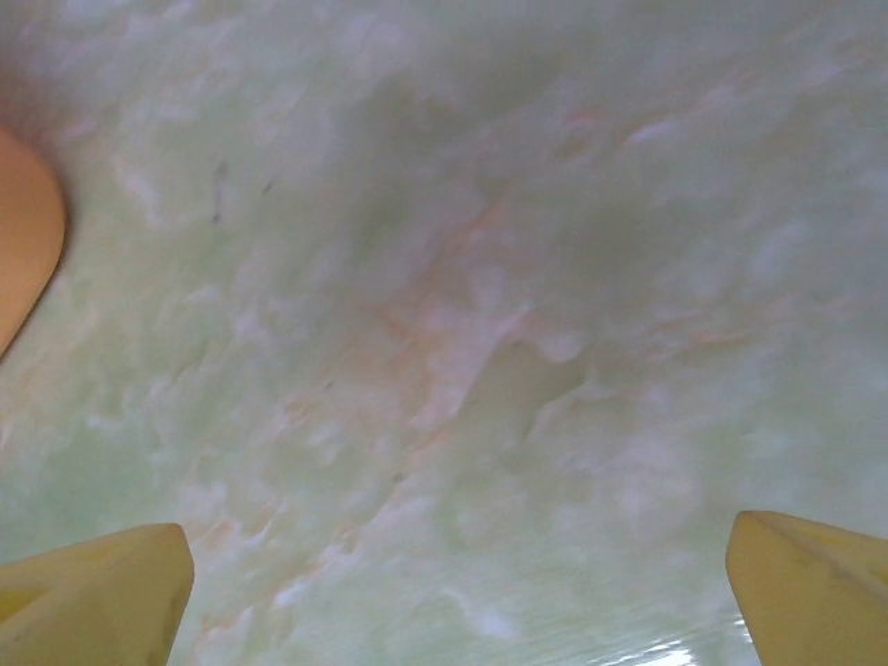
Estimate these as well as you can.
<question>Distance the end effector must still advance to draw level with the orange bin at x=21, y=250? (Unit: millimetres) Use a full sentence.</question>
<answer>The forward distance from the fingertips along the gripper's pointing direction to the orange bin at x=21, y=250 is 135 mm.</answer>
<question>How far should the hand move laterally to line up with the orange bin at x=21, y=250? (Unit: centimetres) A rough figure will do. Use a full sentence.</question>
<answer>Lining my fingers up with the orange bin at x=21, y=250 takes a sideways move of 17 cm to the left.</answer>
